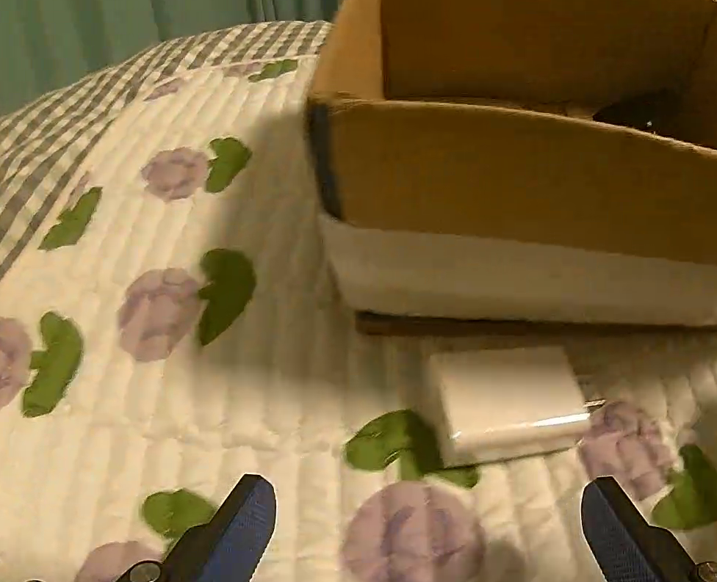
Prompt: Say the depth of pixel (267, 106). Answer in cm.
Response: 28.9 cm

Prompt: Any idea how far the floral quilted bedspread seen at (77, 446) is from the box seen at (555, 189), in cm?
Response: 18.1 cm

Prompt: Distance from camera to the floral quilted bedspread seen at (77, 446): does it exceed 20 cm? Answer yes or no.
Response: no

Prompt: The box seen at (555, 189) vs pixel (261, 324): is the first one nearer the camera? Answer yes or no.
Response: yes

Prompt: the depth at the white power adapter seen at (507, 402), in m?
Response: 0.145 m

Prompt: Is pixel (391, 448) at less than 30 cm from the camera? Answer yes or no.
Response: yes

